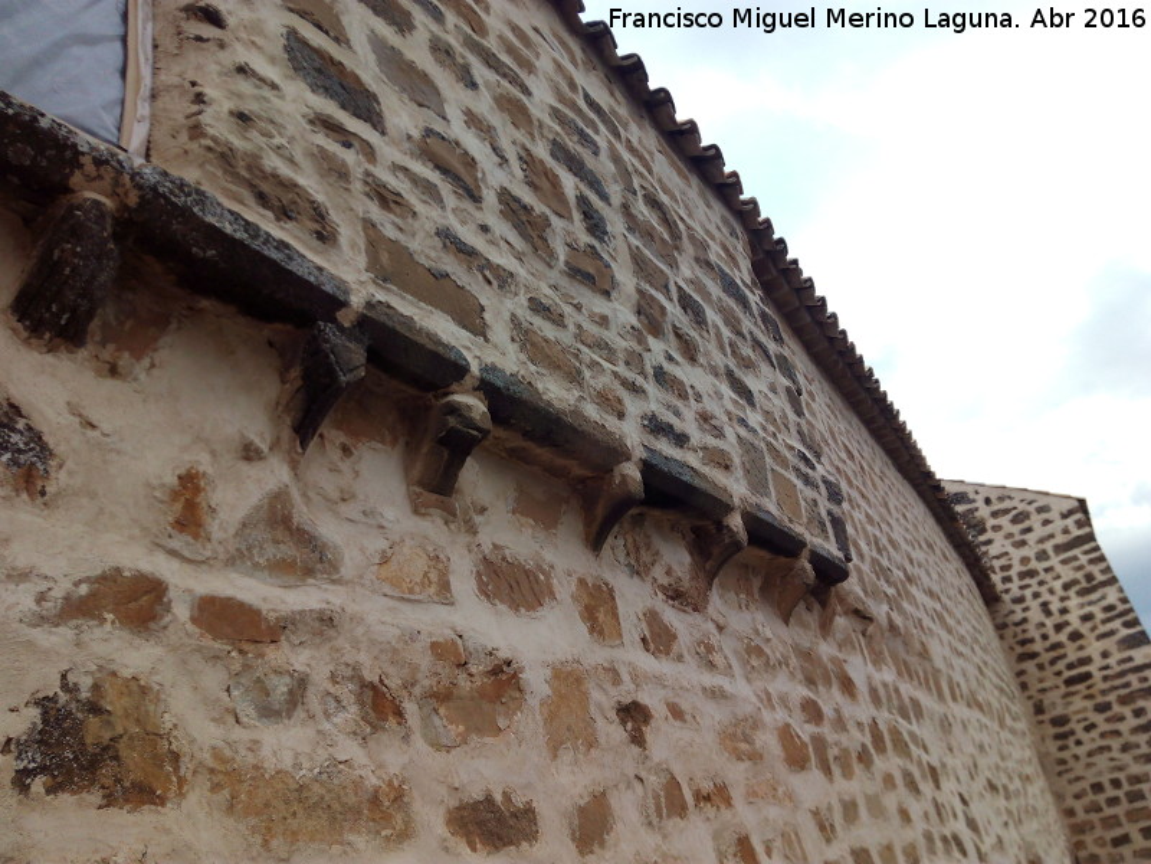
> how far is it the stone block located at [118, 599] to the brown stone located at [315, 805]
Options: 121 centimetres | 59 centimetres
59 centimetres
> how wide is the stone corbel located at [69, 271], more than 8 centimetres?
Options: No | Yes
Yes
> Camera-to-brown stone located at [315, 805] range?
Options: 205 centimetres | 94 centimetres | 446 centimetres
205 centimetres
